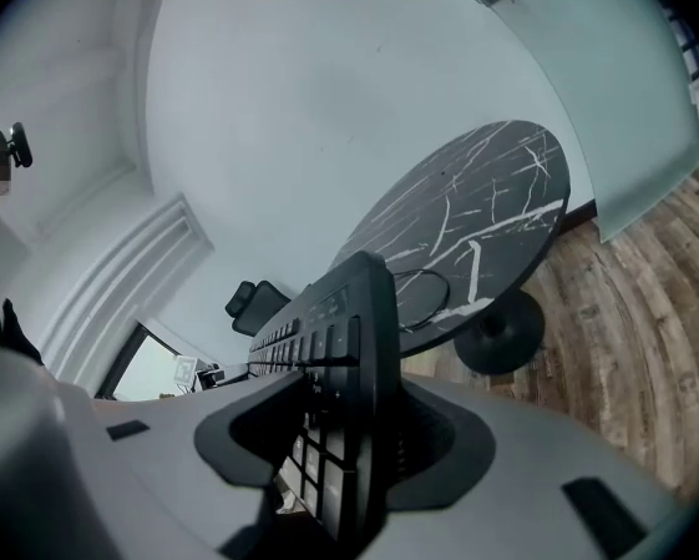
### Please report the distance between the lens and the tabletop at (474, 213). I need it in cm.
Depth: 26 centimeters.

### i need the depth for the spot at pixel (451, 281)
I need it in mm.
The spot at pixel (451, 281) sits about 228 millimeters away.

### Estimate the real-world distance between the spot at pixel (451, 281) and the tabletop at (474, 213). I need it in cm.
About 13 centimeters apart.

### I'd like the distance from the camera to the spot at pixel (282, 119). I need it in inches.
28 inches or so.

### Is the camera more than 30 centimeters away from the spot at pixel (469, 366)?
Yes.

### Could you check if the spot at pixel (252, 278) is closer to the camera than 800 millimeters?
No.

